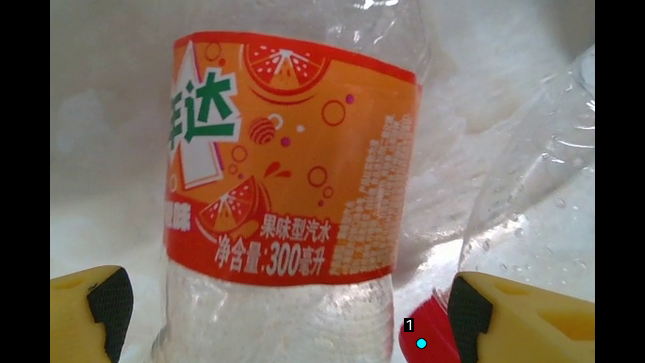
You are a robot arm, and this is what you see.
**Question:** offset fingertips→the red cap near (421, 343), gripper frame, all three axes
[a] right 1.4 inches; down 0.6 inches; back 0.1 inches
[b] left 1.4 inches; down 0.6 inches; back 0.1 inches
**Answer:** a

